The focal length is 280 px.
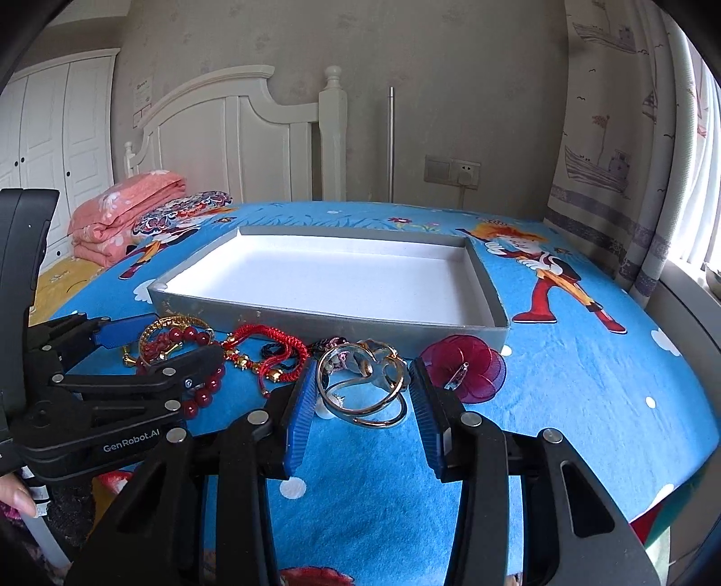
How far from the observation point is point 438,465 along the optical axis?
0.06 m

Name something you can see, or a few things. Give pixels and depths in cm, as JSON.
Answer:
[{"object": "empty grey tray", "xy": [490, 298], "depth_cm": 19.9}, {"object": "crimson fabric flower", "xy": [463, 365], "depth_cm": 13.4}]

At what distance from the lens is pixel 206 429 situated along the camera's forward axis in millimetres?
125

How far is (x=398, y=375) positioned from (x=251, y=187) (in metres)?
1.07

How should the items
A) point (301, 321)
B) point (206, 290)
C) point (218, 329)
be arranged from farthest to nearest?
point (206, 290), point (218, 329), point (301, 321)

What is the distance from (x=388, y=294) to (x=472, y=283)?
3.25 inches

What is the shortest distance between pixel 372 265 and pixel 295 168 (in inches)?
29.61

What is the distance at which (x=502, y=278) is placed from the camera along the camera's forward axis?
0.28 m

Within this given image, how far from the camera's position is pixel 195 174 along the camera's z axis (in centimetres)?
101.1

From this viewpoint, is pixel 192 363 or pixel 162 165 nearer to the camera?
pixel 192 363

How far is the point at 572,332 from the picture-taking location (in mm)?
196

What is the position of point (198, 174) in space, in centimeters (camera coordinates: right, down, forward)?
(-74.3, -56.0, 100.6)

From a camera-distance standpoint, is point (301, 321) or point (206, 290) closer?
point (301, 321)

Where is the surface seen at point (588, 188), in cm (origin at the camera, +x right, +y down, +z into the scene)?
(47.0, -22.8, 40.2)

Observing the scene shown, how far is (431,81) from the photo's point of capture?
634 mm

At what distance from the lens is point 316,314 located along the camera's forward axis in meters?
0.17

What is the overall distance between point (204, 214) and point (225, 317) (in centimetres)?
44.2

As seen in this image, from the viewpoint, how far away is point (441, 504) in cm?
9.6
